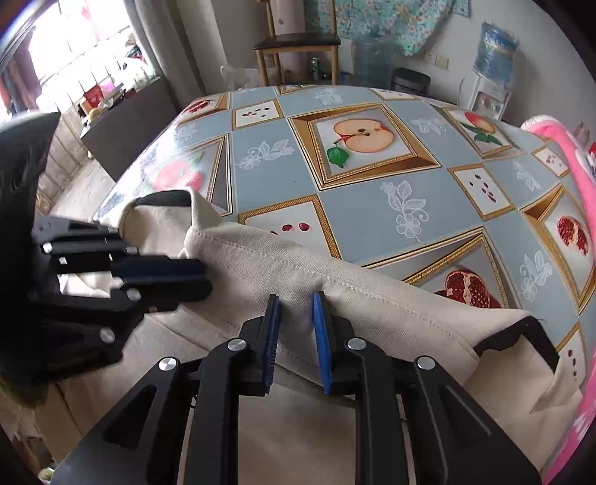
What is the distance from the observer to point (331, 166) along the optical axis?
0.213 m

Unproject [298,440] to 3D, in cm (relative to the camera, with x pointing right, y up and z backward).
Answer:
(0.2, -11.1, -9.7)

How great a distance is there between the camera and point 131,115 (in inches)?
33.81

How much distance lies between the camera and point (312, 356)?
11.6 centimetres

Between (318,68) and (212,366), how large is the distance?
71.05 inches

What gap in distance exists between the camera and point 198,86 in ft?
3.933

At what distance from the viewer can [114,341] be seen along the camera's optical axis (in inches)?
2.48

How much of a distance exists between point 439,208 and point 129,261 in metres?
0.239

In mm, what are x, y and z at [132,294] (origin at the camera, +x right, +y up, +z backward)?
(-81, -23, -91)

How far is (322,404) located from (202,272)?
10.6 centimetres

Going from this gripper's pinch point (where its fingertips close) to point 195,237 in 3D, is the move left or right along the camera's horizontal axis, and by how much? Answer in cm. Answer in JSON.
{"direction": "left", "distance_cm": 6.5}

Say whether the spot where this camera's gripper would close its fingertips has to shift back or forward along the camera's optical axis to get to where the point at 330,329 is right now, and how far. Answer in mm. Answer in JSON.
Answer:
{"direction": "back", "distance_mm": 42}

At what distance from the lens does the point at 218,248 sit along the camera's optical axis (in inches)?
5.25

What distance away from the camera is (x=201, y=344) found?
130 millimetres

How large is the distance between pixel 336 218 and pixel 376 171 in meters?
0.069

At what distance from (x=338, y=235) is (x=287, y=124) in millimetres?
174

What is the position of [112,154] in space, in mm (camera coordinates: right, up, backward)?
(-1056, 533, -922)

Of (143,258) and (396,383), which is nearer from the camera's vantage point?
(396,383)

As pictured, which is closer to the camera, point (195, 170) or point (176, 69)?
point (195, 170)

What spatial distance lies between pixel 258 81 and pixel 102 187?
1221 mm

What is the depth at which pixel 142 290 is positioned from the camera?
99mm

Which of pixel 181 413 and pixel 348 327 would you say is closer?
pixel 181 413

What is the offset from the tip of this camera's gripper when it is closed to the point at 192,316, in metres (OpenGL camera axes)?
(-0.070, -0.010, -0.009)

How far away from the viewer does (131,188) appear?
24.4cm

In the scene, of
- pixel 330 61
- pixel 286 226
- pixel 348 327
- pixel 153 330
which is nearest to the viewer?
pixel 348 327

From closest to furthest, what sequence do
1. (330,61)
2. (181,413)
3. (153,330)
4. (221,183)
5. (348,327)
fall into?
1. (181,413)
2. (348,327)
3. (153,330)
4. (221,183)
5. (330,61)

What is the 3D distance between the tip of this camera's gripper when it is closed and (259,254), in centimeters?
3.9
